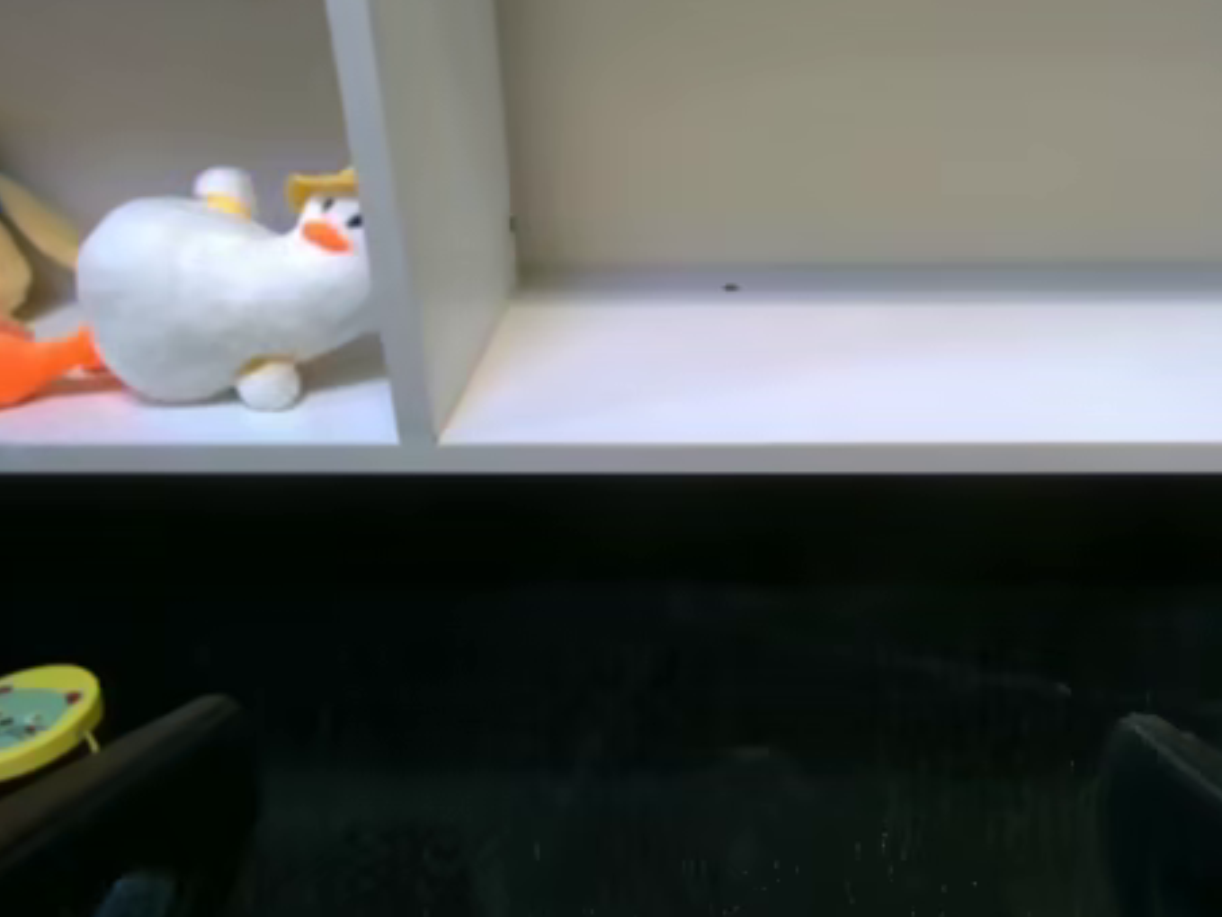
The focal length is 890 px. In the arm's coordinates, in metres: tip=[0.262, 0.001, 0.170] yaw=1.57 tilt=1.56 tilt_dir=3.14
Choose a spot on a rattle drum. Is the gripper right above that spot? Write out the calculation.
Rattle drum: at (4, 724)
Spot straight below the gripper: below the image
Gap right in the image ≈ -0.230 m
Gap up in the image ≈ 0.134 m
Image right, in the arm's axes = (cos(yaw), sin(yaw)) = (cos(1.57), sin(1.57)) = (0.001, 1.000)
Image up, in the arm's axes = (-sin(yaw), cos(yaw)) = (-1.000, 0.001)
Move = gap right × image right + gap up × image up = -0.230 × (0.001, 1.000) + 0.134 × (-1.000, 0.001) = (-0.134, -0.230) m
Target = tip + move = (0.262, 0.001) + (-0.134, -0.230) = (0.128, -0.229) m
Distance to move = √((-0.134)² + (-0.230)²) = 0.266 m
Lined up (within 0.02 m)? 0.266 ≥ 0.02, so no
